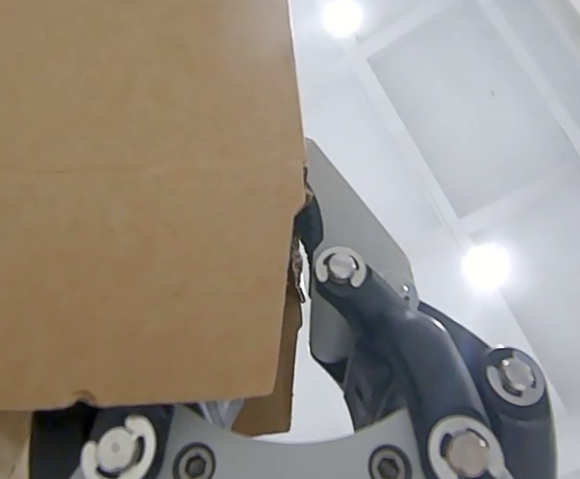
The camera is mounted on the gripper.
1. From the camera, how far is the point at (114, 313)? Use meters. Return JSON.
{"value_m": 0.074}
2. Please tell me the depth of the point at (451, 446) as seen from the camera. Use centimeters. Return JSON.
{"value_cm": 6.8}
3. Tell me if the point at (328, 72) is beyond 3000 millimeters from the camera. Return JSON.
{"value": true}
